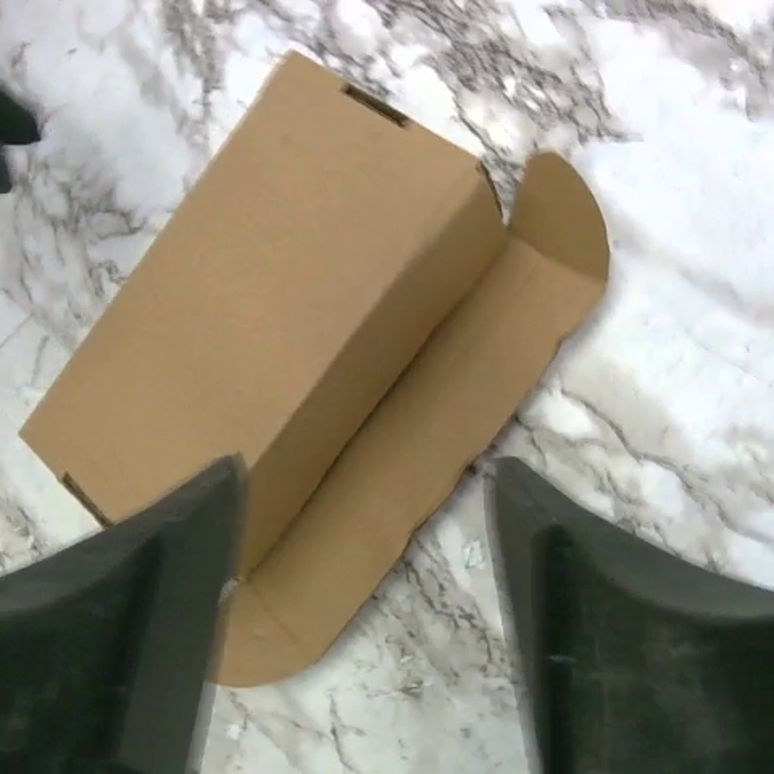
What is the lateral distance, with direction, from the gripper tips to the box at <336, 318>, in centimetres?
Left: 1.1 centimetres.
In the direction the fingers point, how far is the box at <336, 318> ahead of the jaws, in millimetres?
72 millimetres.
